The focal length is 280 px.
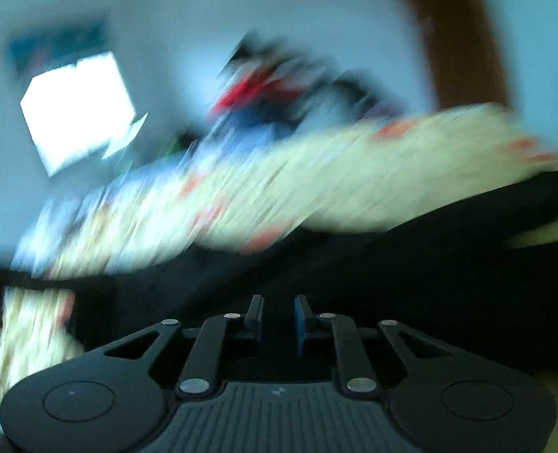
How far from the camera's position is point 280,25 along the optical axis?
210.0cm

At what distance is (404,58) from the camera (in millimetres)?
1881

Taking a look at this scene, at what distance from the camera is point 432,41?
1.662 meters

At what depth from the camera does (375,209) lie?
30.7 cm

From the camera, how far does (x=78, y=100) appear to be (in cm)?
198.2

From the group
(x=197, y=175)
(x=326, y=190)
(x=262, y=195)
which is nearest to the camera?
(x=326, y=190)

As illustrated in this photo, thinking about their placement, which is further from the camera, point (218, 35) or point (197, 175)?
point (218, 35)

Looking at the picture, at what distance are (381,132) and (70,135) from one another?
8.427ft

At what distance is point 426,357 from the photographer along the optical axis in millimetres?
67

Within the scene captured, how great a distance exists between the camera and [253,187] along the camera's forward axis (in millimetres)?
522

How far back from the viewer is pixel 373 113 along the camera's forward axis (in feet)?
6.437

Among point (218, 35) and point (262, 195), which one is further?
point (218, 35)

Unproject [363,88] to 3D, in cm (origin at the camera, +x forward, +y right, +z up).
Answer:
(197.9, 65.7, 108.5)

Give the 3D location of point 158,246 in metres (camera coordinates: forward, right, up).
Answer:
(0.448, -0.203, -0.032)

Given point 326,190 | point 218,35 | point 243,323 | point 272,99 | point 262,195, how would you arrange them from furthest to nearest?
point 218,35
point 272,99
point 262,195
point 326,190
point 243,323

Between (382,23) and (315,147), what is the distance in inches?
80.83

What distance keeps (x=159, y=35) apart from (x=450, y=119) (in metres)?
3.294

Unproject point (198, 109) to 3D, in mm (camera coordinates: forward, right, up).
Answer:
(2889, -892, 1307)

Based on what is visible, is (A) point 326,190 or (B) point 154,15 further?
(B) point 154,15

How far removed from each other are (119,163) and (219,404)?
9.016 feet

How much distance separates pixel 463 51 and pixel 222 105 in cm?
202.1

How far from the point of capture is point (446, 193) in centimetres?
27.8

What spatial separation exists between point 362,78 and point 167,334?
2.525m
